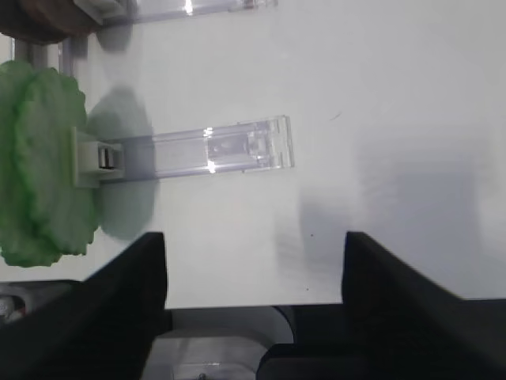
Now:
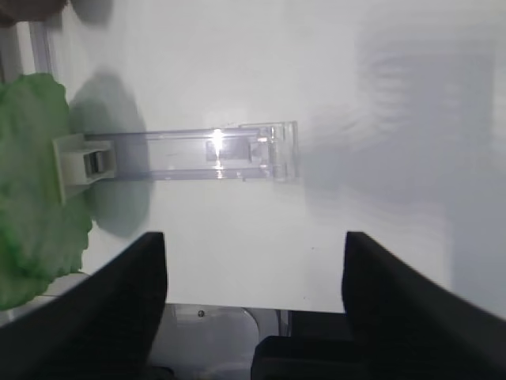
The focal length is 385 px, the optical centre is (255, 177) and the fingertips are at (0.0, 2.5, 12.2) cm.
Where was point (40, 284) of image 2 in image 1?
[46, 256]
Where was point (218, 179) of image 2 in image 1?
[219, 173]
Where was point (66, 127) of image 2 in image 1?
[83, 127]
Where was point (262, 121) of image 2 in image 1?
[258, 117]
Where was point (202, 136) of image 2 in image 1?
[204, 135]
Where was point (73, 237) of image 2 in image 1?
[80, 225]
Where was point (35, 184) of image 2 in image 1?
[54, 157]
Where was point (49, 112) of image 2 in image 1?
[71, 105]
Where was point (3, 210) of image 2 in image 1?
[25, 157]
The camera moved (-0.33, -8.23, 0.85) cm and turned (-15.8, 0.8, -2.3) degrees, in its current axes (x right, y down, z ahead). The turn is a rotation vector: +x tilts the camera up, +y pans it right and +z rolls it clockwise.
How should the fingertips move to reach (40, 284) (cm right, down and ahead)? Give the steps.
Match in image 1: (46, 256)
Lens distortion: small
Corrected for the turn = (46, 256) rotated by (15.8, -0.8, 2.3) degrees = (41, 140)
Parallax in y = 140 − 284 = -144 px
Pixels from centre = 140 − 177 = -37 px
Depth = (focal length × move down − pixels from centre × move ahead) / parallax = (385 × (-8.23) − (-37) × 0.85) / (-144) = (-3168.55 − (-31.45)) / (-144) = -3137.1 / (-144) = 21.8 cm
Right of the camera ≈ -12.0 cm
Down from the camera ≈ 6.0 cm
Offset = (right, down, depth) − fingertips = (-12.0, 6.0, 21.8) − (0.0, 2.5, 12.2) = (-12.0, 3.5, 9.6) cm
Between the fingers? no
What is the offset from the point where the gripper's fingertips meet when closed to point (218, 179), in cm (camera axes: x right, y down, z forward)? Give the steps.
Match in image 1: (219, 173)
Lens distortion: small
Corrected for the turn = (219, 173) rotated by (15.8, -0.8, 2.3) degrees = (214, 62)
Parallax in y = 62 − 179 = -117 px
Pixels from centre = 62 − 177 = -115 px
Depth = (focal length × move down − pixels from centre × move ahead) / parallax = (385 × (-8.23) − (-115) × 0.85) / (-117) = (-3168.55 − (-97.75)) / (-117) = -3070.8 / (-117) = 26.2 cm
Right of the camera = (x − centre x) × depth / focal length = (218 − 255) × 26.2 / 385 = -2.5 cm
Down from the camera = (y − centre y) × depth / focal length = (179 − 177) × 26.2 / 385 = 0.1 cm
Offset = (right, down, depth) − fingertips = (-2.5, 0.1, 26.2) − (0.0, 2.5, 12.2) = (-2.5, -2.4, 14.0) cm
Between the fingers? no
